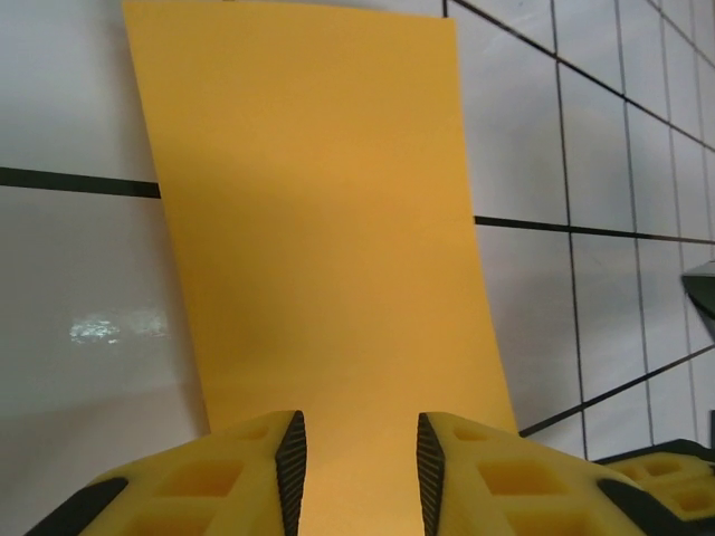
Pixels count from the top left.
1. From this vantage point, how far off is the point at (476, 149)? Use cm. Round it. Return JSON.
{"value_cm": 20}
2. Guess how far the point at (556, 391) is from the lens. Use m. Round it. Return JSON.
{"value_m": 0.23}
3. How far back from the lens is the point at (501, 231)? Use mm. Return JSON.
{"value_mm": 207}
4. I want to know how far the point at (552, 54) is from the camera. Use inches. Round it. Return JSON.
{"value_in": 10}
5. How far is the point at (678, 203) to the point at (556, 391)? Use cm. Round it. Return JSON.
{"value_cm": 26}
